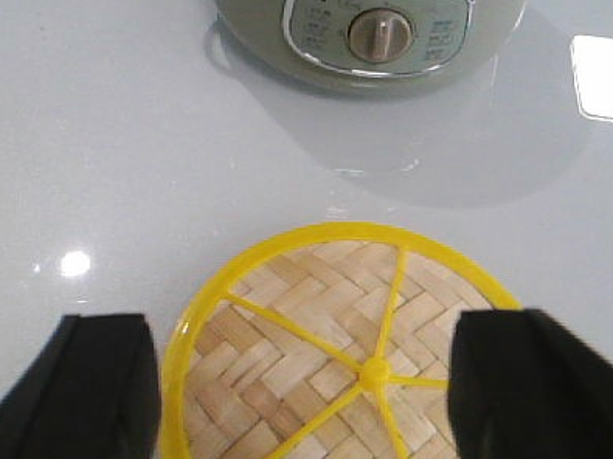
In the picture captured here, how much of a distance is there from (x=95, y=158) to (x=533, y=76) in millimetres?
340

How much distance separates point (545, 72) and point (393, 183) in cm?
17.7

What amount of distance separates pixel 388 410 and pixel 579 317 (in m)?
0.158

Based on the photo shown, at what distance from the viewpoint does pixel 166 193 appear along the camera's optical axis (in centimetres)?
50.3

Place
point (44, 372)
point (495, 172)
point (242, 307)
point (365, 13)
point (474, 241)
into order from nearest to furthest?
point (44, 372) → point (242, 307) → point (365, 13) → point (474, 241) → point (495, 172)

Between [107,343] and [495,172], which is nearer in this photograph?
[107,343]

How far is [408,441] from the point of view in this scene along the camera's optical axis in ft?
1.297

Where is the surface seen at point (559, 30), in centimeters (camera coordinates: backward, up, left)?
(-63.2, 16.6, -21.0)

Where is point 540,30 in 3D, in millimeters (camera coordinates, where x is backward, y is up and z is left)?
(-630, 165, -194)

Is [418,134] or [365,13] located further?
[418,134]

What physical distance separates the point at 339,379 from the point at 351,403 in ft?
0.046

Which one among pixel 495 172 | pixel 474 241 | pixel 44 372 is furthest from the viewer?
pixel 495 172

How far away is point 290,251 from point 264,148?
0.327 ft

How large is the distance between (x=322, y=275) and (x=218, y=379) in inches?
3.37

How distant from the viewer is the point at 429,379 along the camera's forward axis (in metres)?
0.414

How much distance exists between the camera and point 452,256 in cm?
47.8

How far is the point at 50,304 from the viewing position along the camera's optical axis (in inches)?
17.76

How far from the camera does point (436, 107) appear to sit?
57.0 centimetres

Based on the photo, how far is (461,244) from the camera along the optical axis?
0.507 meters

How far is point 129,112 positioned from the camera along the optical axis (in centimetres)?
53.6

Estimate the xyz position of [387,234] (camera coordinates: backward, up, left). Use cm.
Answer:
(-48.1, -0.3, -5.0)

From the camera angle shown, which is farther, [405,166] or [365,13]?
[405,166]

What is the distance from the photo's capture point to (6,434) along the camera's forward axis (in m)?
0.086
